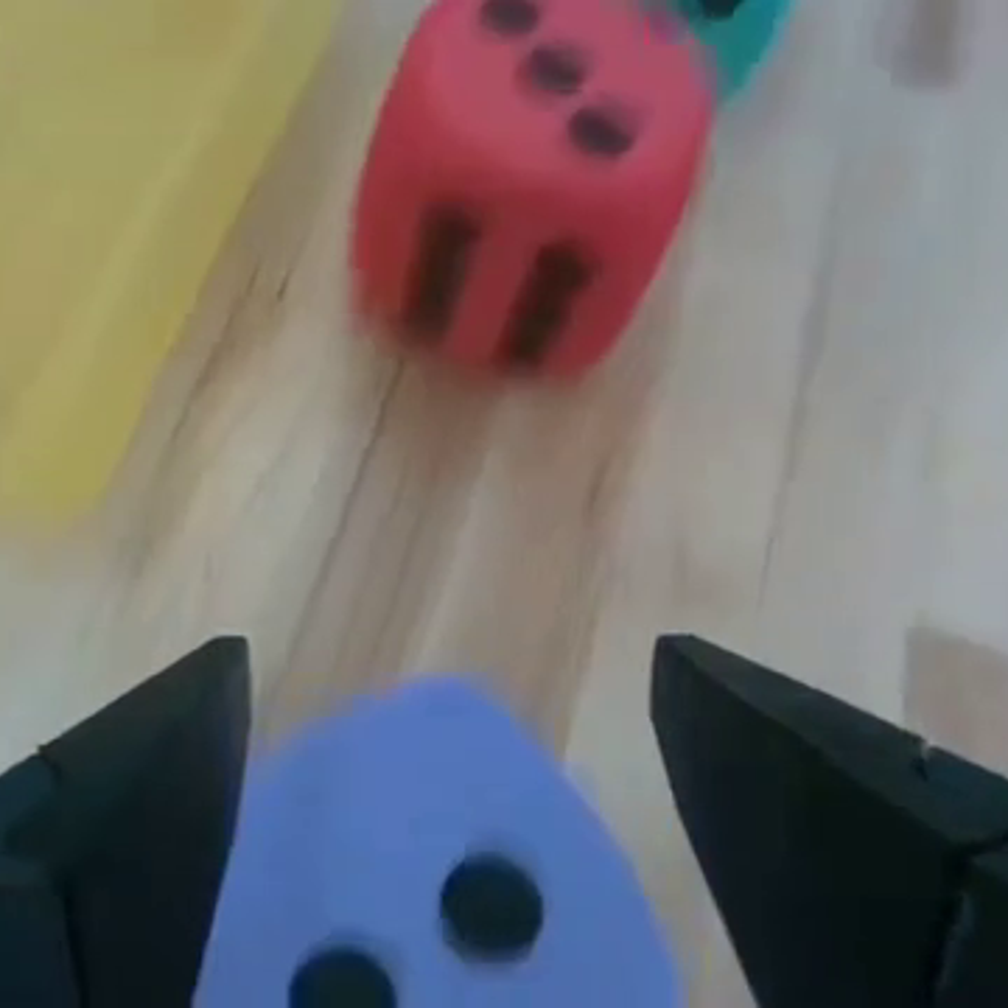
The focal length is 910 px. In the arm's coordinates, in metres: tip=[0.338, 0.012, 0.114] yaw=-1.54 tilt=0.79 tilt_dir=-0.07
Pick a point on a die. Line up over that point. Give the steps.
Die: at (432, 869)
Going straight down, the gripper lands at: (416, 745)
Offset right in the picture ≈ 0.002 m
Offset up in the picture ≈ -0.020 m
Picture right, in the arm's axes = (cos(yaw), sin(yaw)) = (cos(-1.54), sin(-1.54)) = (0.031, -1.000)
Picture up, in the arm's axes = (-sin(yaw), cos(yaw)) = (1.000, 0.031)
Move = offset right * picture right + offset up * picture up = 0.002 * (0.031, -1.000) + (-0.020) * (1.000, 0.031) = (-0.020, -0.003) m
New position = tip + move = (0.338, 0.012) + (-0.020, -0.003) = (0.318, 0.009) m
Distance to move = sqrt((-0.020)^2 + (-0.003)^2) = 0.02022 m
Lined up already (within 0.02 m)? 0.02022 >= 0.02, so no
